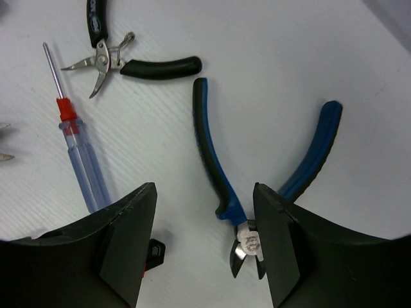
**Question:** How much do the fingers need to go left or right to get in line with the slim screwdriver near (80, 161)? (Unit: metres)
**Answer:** 0.085 m left

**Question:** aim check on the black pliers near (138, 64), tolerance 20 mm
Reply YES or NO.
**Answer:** NO

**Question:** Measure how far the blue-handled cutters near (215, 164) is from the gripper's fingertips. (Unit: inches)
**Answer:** 1.6 in

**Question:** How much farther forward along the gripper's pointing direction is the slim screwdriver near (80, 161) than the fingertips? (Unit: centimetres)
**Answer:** 2.7 cm

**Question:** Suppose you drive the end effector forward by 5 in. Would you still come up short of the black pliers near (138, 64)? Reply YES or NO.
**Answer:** NO

